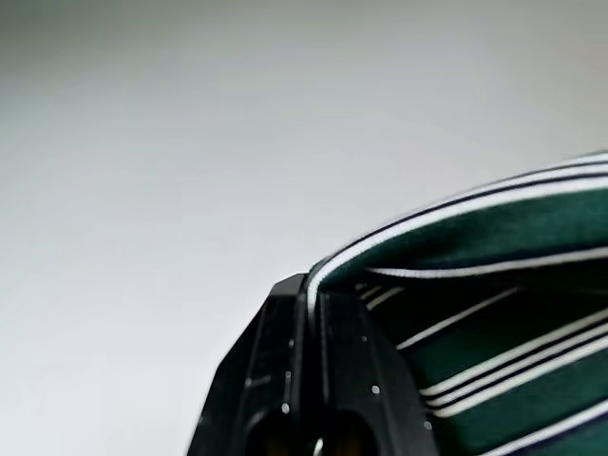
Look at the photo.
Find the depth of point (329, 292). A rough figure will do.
I'd estimate 0.07 metres.
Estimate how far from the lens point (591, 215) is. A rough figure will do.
It's about 0.07 metres away.
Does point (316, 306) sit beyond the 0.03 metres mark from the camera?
Yes.
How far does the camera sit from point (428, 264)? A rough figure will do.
About 0.08 metres.
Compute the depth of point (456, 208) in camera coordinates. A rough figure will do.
0.07 metres from the camera.
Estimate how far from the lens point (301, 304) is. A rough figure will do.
It's roughly 0.07 metres from the lens.
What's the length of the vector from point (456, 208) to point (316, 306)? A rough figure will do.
0.04 metres or so.
